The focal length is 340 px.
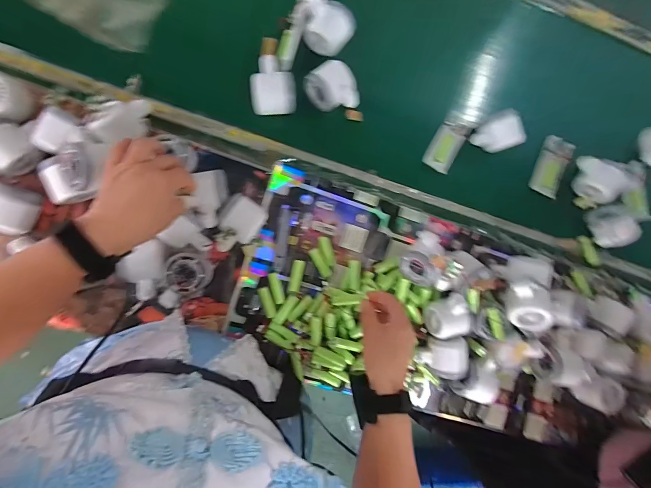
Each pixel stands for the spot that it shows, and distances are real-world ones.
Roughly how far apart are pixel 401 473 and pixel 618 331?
46.0 cm

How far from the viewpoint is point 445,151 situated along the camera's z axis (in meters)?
0.589

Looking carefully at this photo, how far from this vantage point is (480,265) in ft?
1.738

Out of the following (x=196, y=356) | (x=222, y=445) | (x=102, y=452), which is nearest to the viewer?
(x=102, y=452)

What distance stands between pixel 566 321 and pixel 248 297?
50.2 cm

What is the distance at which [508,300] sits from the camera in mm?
536

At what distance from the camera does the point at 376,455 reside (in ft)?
1.284

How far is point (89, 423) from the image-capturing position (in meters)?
0.187

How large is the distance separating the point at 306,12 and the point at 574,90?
0.758 metres

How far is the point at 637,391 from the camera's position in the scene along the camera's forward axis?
635 mm

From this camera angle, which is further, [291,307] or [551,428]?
[551,428]

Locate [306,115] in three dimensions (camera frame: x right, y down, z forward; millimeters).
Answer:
(-35, -227, 599)

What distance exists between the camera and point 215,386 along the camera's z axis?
0.330 m

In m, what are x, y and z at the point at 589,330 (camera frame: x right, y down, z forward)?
(0.441, 0.144, 0.603)

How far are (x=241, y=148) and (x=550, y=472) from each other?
716 millimetres

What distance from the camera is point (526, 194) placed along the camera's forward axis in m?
0.631

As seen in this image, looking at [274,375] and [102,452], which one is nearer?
[102,452]

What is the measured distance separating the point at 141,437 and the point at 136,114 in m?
0.431

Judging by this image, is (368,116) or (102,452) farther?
(368,116)

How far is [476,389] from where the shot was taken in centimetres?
55.3

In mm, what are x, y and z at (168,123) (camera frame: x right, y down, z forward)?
(-238, -182, 505)

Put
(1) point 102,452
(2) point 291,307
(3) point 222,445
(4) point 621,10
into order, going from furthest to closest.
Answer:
(4) point 621,10 → (2) point 291,307 → (3) point 222,445 → (1) point 102,452

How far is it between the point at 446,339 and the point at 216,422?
41.8 cm
